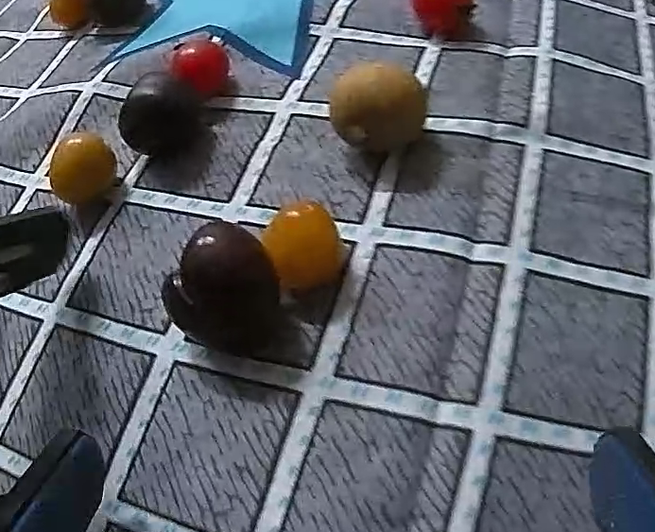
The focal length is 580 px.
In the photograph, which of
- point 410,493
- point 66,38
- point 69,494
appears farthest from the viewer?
point 66,38

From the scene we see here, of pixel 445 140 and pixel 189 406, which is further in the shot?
pixel 445 140

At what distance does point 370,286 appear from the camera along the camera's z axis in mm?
142

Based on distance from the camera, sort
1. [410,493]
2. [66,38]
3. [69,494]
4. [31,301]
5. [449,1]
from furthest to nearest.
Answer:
[66,38], [449,1], [31,301], [410,493], [69,494]

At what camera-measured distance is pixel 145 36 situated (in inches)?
8.58

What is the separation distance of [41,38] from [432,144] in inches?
7.66

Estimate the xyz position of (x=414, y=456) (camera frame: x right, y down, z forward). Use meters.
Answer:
(0.018, 0.041, 0.118)

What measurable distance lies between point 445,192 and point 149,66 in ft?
0.40

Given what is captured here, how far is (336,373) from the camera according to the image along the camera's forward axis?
0.430 ft

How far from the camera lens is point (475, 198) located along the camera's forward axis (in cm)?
15.3

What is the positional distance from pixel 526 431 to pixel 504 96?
0.348 ft

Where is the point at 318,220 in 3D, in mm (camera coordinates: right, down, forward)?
(-2, -11, 136)

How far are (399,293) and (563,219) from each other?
0.05 meters

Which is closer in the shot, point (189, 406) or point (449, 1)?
point (189, 406)

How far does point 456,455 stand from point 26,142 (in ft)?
0.59

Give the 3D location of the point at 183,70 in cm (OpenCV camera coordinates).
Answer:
(-4.8, -6.5, 18.1)

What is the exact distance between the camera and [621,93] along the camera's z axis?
0.17 metres

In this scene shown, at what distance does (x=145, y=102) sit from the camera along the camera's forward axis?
165mm

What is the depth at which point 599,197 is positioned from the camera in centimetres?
14.8

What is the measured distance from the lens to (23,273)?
0.13 meters

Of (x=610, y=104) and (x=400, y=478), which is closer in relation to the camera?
(x=400, y=478)

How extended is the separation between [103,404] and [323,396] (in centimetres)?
5.5

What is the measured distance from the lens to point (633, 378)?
120 millimetres
